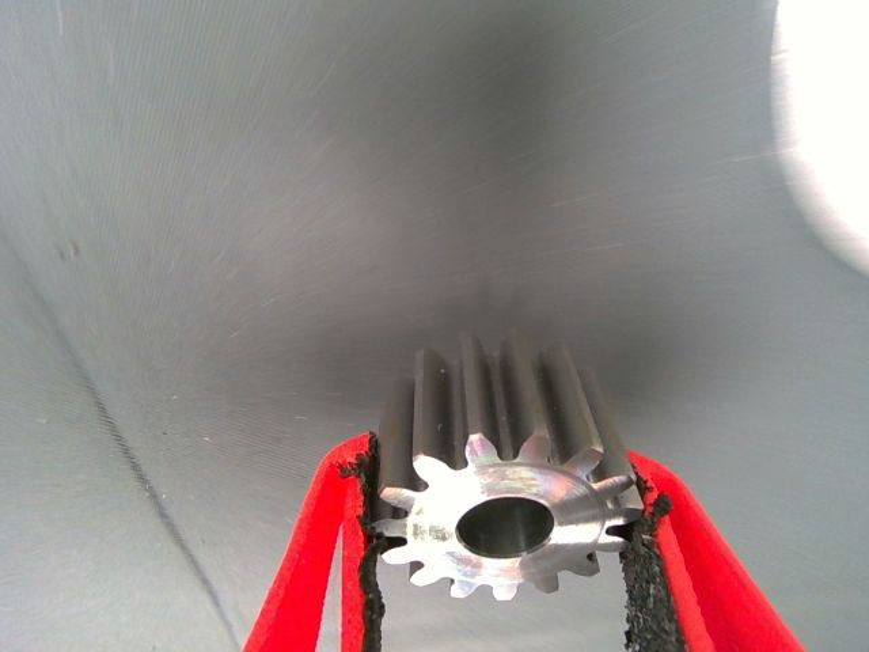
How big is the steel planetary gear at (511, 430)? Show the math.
Physical size ≈ 4.5 cm
Edges: (504, 599), (516, 335)
Apparent size = √((516 − 504)² + (599 − 335)²) = 264 px
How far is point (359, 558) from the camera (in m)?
0.07
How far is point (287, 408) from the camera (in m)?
0.14
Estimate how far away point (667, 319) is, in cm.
13.2
